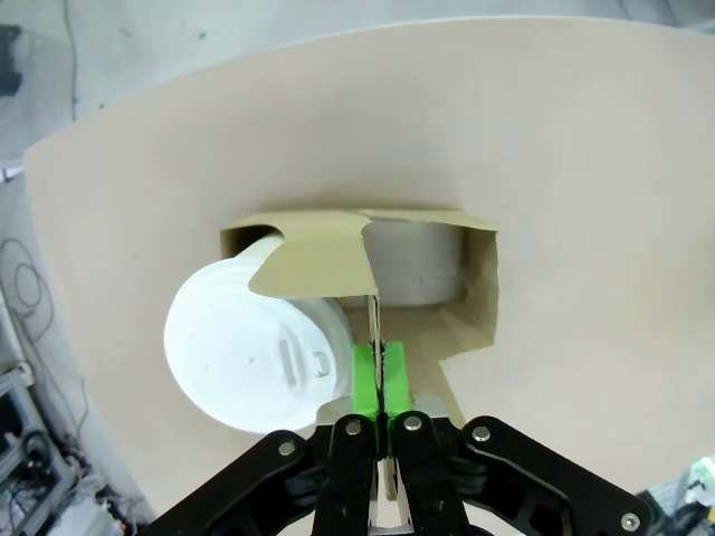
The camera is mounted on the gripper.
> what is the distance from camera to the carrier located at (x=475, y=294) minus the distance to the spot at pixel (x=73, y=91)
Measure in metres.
About -0.728 m
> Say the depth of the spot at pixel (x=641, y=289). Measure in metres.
About 0.360 m
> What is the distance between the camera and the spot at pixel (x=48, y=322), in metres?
About 1.352 m
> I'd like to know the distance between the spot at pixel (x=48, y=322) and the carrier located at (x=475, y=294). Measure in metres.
About 1.737 m
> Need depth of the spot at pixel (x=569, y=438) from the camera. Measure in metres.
About 0.399 m
